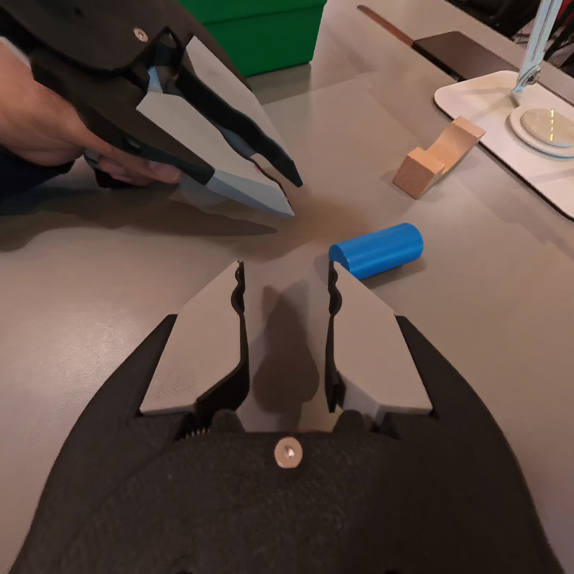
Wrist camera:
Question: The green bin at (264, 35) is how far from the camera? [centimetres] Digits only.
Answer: 25.0

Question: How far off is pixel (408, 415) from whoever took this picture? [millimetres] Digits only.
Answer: 61

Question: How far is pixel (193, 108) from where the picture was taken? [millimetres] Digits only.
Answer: 127

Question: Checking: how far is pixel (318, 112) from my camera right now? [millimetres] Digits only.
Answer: 265

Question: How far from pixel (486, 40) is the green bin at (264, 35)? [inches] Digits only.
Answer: 14.7

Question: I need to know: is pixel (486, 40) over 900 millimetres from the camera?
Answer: No

